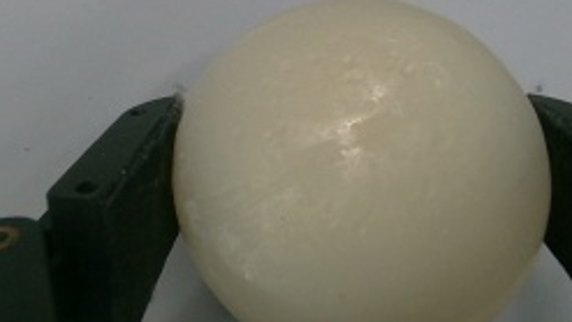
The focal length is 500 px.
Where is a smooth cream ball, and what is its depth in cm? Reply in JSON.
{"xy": [364, 172], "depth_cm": 7.1}
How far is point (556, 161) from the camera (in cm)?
8.5
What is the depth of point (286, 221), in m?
0.071
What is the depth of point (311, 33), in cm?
8.4
